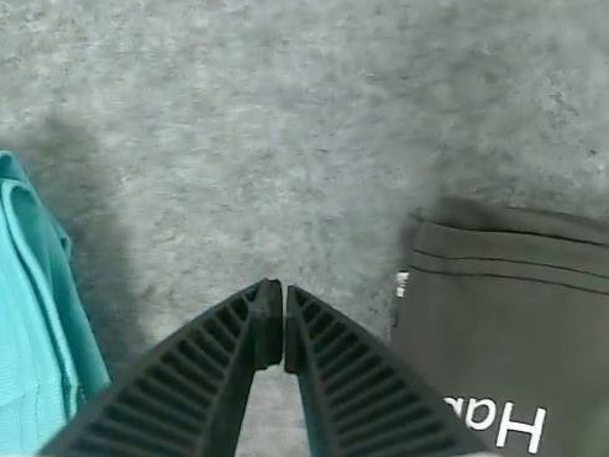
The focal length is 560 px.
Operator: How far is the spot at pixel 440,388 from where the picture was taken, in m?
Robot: 0.214 metres
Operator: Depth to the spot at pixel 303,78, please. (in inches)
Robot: 9.0 inches
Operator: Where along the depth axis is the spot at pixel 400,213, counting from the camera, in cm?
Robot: 23.2 centimetres
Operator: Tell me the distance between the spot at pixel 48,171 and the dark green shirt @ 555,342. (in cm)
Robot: 21.3 centimetres
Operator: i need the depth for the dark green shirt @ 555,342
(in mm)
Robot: 216 millimetres
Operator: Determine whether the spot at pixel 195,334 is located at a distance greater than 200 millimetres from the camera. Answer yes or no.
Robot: no
